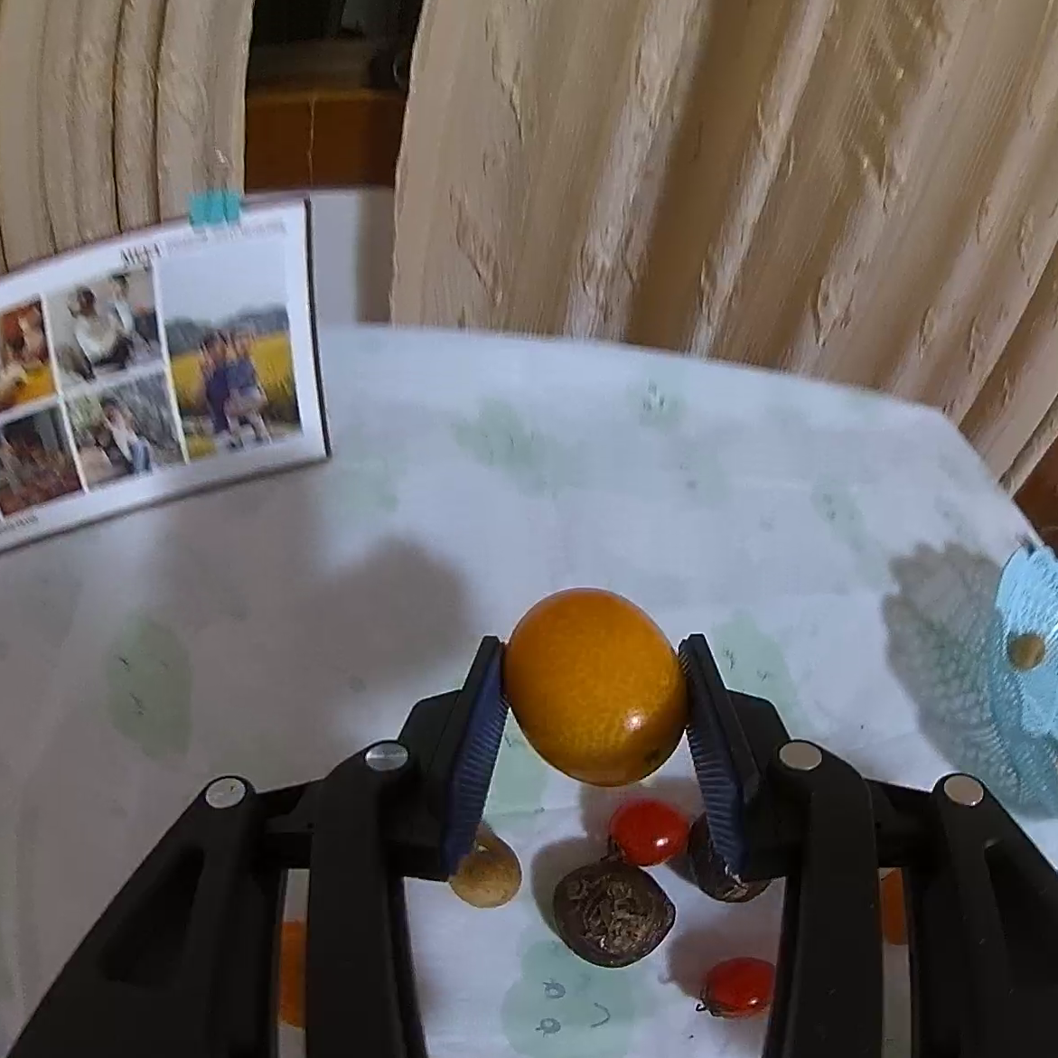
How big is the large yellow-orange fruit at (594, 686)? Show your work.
Real span ≈ 3.3 cm
Opposite edges: (525, 734), (666, 639)
Span in pixels = √((666 - 525)² + (734 - 639)²) = 170 px
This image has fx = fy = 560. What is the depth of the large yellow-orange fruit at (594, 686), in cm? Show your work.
Distance from the camera = focal length × real span / span in pixels = 560 × 3.3 / 170 = 10.9 cm
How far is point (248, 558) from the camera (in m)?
0.23
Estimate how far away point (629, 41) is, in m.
0.36
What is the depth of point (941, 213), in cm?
58.9
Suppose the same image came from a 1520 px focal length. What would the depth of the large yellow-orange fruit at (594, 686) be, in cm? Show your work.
Distance from the camera = focal length × real span / span in pixels = 1520 × 3.3 / 170 = 29.5 cm
